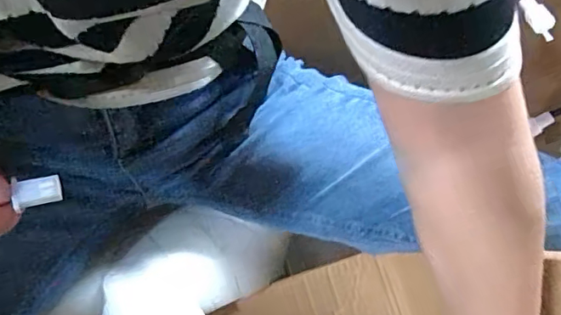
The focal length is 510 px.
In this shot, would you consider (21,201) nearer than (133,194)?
Yes

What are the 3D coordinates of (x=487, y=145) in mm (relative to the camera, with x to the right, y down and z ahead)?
(100, -6, 249)

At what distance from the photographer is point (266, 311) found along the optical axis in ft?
1.641

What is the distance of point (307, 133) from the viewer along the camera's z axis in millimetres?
440

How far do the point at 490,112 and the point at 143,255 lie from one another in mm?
333

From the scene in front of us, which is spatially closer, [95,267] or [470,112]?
[470,112]

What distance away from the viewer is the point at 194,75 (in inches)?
15.24

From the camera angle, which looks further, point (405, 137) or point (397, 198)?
point (397, 198)

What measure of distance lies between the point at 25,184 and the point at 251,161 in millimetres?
240

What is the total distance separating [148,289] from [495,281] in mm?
295

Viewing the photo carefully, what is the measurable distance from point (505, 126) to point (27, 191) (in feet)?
0.721

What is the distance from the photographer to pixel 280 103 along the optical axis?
0.448m

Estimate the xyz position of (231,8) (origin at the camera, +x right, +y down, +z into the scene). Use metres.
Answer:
(-0.033, -0.101, 0.349)

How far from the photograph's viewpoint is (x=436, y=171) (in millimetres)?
264

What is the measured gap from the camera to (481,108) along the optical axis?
245mm

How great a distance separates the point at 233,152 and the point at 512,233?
0.250m

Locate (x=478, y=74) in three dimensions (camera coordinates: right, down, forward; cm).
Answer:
(8.6, -3.6, 22.4)

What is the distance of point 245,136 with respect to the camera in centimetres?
44.4

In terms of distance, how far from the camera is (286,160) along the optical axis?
1.445 feet

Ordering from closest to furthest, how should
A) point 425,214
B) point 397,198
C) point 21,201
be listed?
point 21,201 < point 425,214 < point 397,198

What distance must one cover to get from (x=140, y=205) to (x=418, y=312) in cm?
28.6

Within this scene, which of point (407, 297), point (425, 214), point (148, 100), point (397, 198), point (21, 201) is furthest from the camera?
point (407, 297)

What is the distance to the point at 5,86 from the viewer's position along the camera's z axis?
1.084 ft
